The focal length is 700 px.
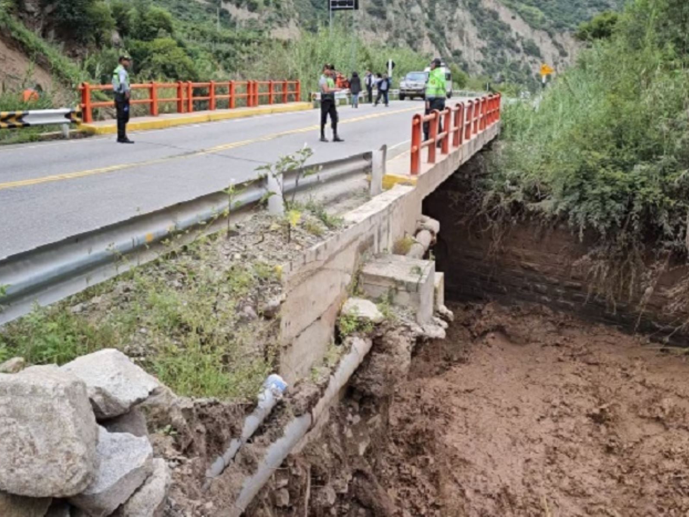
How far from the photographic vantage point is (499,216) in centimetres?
1564

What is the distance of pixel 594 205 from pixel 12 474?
42.0 ft

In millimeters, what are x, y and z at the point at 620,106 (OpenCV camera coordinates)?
(5543, -3043, 14036)

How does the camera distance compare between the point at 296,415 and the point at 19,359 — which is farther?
the point at 296,415

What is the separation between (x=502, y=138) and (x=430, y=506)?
11.6 meters

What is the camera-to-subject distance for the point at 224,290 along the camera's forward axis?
5.75 meters

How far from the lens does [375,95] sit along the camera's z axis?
36901mm

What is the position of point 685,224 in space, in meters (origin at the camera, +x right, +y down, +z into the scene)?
(6.43, -0.65, 13.18)

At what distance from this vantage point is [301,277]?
21.7 feet

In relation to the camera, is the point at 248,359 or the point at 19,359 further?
the point at 248,359

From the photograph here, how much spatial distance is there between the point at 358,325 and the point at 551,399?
19.9ft

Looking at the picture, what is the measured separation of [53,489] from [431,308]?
6.46 meters

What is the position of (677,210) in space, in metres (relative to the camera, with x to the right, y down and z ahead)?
(6.34, -0.92, 13.29)

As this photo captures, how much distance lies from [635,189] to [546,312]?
334cm

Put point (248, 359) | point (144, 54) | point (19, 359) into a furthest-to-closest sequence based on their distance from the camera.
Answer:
point (144, 54)
point (248, 359)
point (19, 359)

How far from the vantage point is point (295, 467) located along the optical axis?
19.5ft

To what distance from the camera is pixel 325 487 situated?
21.7 ft

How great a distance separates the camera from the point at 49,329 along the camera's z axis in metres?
4.28

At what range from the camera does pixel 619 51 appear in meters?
19.6

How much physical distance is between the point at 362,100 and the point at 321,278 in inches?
1146

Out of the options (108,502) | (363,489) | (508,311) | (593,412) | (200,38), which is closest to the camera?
(108,502)

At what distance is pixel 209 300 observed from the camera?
5414 mm

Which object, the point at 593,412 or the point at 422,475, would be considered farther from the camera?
the point at 593,412
